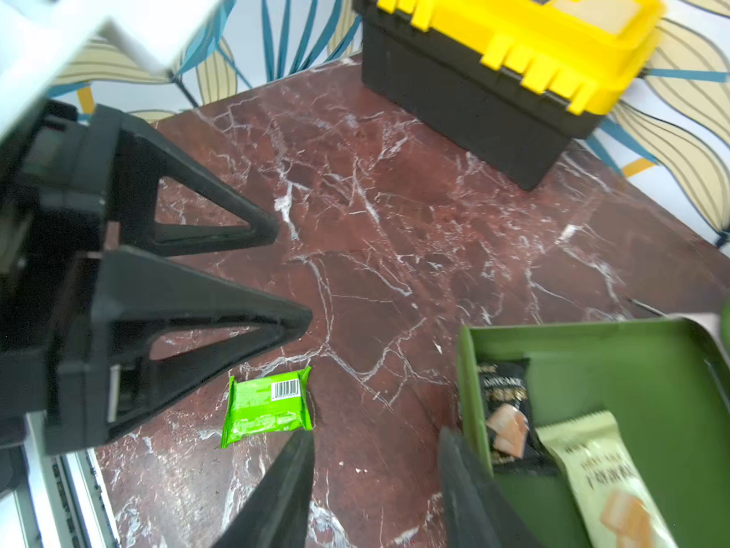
(1) More than 25 cm between the camera and the spot at 454,119? Return JSON.
Solution: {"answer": true}
(2) At what distance from the camera does the spot at 704,155 appear, in cm? Return JSON.
Solution: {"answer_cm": 38.6}
(3) How far does the spot at 514,103 lie from the point of view of this shot, in cm? Return JSON.
Solution: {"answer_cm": 35.8}
(4) If you stretched a string from the spot at 556,508 straight to the spot at 667,28, how long would it be, in cm? Return JSON.
Solution: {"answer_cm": 51.2}
(5) Which is further into the scene, the spot at 667,28 or the spot at 556,508? Return JSON.
Solution: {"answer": "spot at 667,28"}
(6) How far is the spot at 335,233 from me, looking through this camera, in cm? Return JSON.
Solution: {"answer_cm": 38.1}
